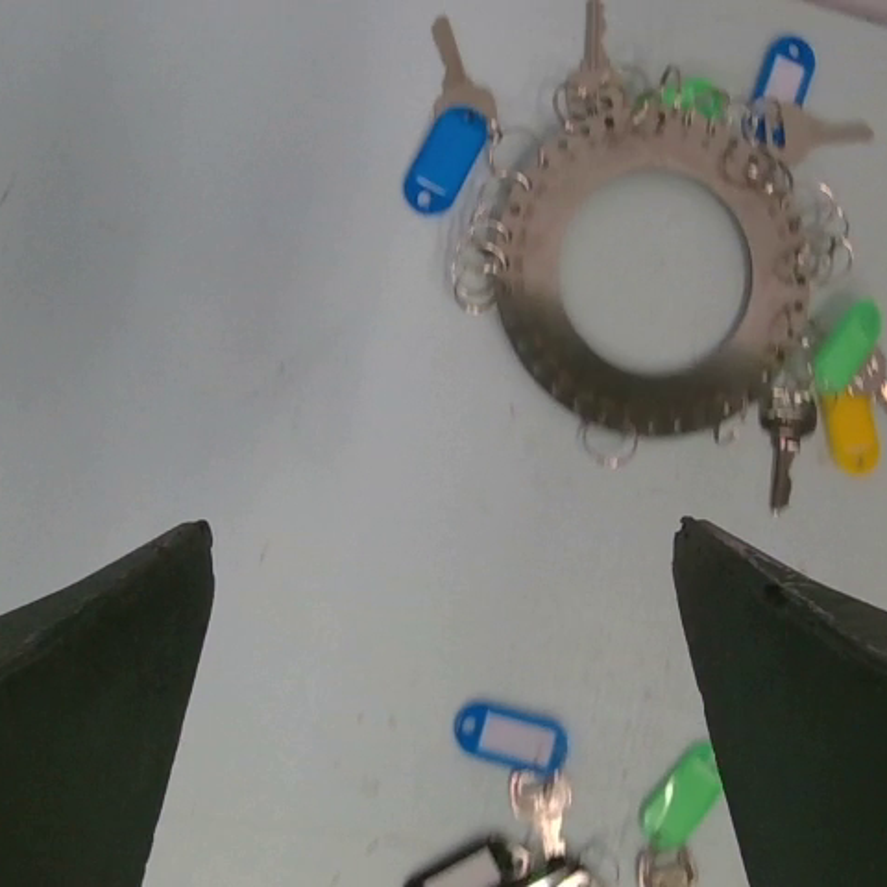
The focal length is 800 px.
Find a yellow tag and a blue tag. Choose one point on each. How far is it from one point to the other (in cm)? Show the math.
Yellow tag: pixel (850, 414), depth: about 34.4 cm
Blue tag: pixel (459, 133), depth: about 32.8 cm
Difference in the image plane: about 20.6 cm
Depth difference = 34.4 - 32.8 = 1.6 cm
Distance = sqrt(difference in the image plane^2 + depth difference^2) = sqrt(20.6^2 + 1.6^2) = 20.7 cm
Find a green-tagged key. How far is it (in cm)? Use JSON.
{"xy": [682, 799], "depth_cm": 33.0}
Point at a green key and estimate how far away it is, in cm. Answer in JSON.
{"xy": [850, 342], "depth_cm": 33.8}
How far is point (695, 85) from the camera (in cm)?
33.9
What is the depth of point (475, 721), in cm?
32.4
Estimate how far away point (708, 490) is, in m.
0.339
